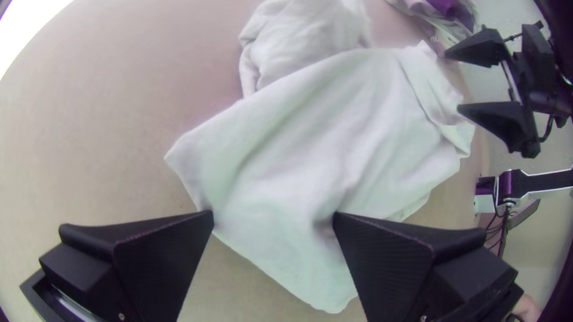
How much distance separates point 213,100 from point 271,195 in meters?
0.079

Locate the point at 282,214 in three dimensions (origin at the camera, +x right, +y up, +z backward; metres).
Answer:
(0.005, -0.024, -0.099)

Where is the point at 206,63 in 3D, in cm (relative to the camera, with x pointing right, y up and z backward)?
(-4.9, 7.5, -13.3)

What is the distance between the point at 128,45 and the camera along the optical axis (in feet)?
0.370

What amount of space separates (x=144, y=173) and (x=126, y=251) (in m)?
0.084

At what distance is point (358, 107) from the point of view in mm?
120

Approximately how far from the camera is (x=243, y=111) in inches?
4.00

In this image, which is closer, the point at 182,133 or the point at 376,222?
the point at 376,222

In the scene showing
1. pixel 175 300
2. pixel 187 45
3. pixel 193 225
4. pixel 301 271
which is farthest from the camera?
pixel 187 45

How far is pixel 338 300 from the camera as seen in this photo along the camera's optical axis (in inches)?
4.34

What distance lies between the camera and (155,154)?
0.117 m

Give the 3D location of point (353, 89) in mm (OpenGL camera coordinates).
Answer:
(53, 49, -121)

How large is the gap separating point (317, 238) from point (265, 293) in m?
0.069

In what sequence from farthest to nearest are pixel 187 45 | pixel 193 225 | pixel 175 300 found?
1. pixel 187 45
2. pixel 193 225
3. pixel 175 300

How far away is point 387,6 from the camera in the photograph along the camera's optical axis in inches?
9.41

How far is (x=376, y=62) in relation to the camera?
133 mm

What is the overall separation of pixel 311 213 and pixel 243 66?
113 millimetres

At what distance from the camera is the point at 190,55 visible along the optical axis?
0.425 feet

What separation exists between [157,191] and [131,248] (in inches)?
3.08

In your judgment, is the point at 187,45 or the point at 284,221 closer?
the point at 284,221

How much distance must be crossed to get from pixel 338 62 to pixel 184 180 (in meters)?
0.117

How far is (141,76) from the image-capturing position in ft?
0.383
